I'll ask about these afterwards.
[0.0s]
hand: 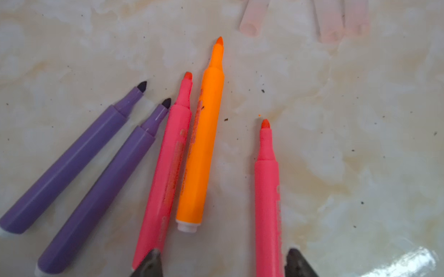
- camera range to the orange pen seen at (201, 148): 0.149m.
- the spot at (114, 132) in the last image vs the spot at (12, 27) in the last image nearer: The spot at (114, 132) in the last image.
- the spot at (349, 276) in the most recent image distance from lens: 0.143m.
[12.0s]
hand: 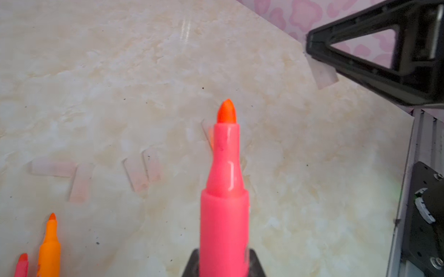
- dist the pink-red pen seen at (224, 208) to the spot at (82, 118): 0.294m.
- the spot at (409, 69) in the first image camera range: 0.166m.
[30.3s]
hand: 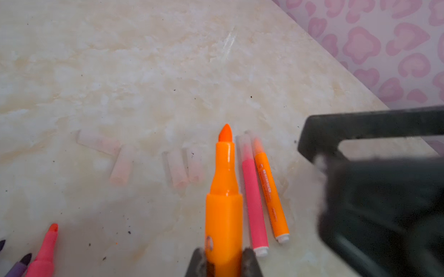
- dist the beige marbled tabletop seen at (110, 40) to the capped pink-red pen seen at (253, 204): 0.285m.
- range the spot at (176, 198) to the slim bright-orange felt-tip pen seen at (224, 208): 0.161m.
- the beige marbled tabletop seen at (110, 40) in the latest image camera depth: 0.337m.
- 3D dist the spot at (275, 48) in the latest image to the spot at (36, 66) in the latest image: 0.421m.
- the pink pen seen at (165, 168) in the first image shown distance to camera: 0.149m.
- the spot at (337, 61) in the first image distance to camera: 0.170m.
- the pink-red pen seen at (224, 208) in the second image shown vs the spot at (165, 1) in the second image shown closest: The pink-red pen seen at (224, 208) in the second image shown.
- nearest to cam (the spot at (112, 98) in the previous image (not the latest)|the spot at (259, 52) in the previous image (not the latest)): The spot at (112, 98) in the previous image (not the latest).
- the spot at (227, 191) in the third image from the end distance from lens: 0.156m.
